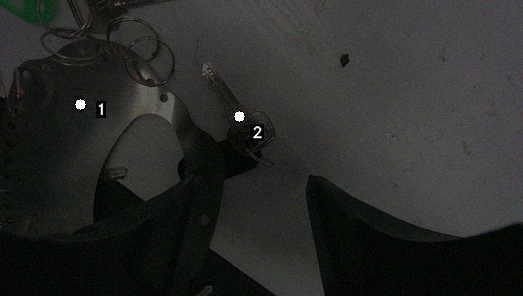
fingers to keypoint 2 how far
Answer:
36 mm
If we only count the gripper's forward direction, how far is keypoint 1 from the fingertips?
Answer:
24 mm
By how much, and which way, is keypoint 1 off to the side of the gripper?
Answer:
Left 90 mm
